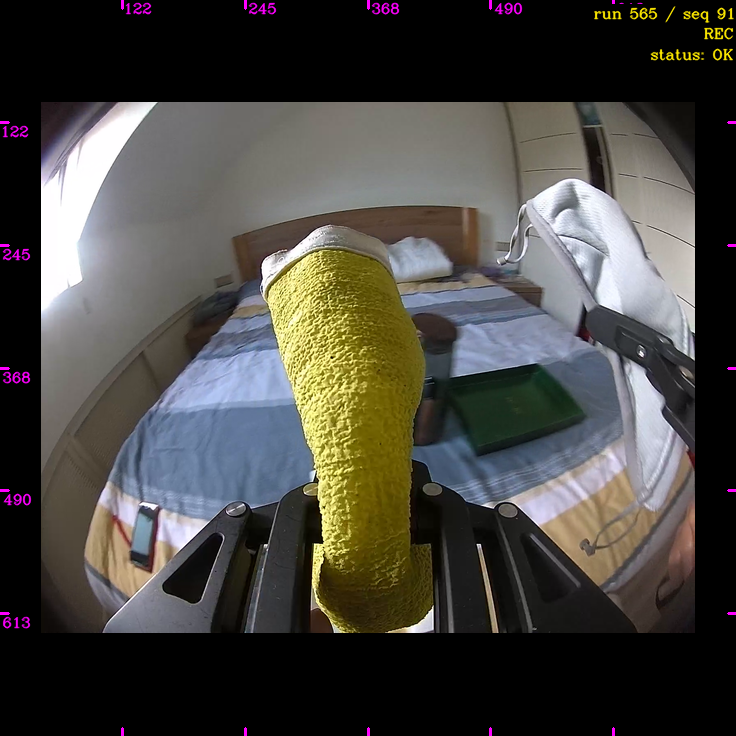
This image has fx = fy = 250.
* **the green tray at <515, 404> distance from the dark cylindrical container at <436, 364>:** 0.280 meters.
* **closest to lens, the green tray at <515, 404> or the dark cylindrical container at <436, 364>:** The dark cylindrical container.
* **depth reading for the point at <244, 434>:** 0.502 meters.
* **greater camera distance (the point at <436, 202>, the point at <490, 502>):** The point at <436, 202>.
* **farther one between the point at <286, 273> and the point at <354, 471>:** The point at <286, 273>.
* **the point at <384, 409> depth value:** 0.075 meters.
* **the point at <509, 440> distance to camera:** 0.401 meters.
